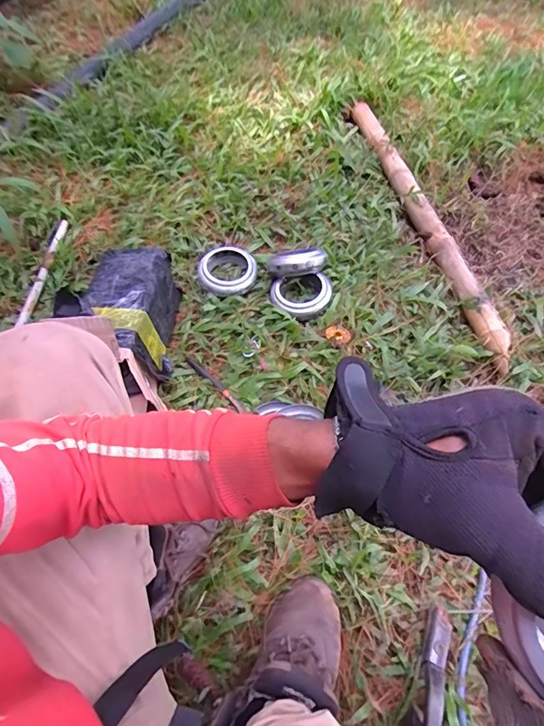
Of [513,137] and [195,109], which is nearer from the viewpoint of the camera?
[513,137]

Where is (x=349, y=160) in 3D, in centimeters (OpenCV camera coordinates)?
(20.8, -54.6, 113.9)

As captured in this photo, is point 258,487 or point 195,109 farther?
point 195,109

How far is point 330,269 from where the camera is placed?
3.121 feet

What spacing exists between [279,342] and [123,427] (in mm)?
559

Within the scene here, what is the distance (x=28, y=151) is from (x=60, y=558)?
1356 millimetres

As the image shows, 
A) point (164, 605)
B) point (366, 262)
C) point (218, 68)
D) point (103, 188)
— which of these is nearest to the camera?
point (164, 605)

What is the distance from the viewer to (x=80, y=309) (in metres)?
0.732

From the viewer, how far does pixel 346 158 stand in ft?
3.737

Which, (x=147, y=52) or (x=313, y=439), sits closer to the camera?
(x=313, y=439)

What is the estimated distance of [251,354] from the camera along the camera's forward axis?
2.758ft

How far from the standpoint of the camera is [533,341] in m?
0.837

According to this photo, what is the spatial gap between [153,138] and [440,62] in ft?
3.293

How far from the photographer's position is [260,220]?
1.067 metres

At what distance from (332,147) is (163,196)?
0.491 meters

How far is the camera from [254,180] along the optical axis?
1125 millimetres

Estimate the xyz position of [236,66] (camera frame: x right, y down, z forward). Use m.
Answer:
(-0.125, -1.038, 1.477)

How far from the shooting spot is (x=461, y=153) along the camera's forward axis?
45.78 inches

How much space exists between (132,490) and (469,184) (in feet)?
3.893

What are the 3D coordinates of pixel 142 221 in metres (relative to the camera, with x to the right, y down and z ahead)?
(-0.331, -0.361, 1.074)

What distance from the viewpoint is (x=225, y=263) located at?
98.8 cm

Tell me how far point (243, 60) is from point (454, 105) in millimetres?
755

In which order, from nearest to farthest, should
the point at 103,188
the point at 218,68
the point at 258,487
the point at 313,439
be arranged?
1. the point at 313,439
2. the point at 258,487
3. the point at 103,188
4. the point at 218,68
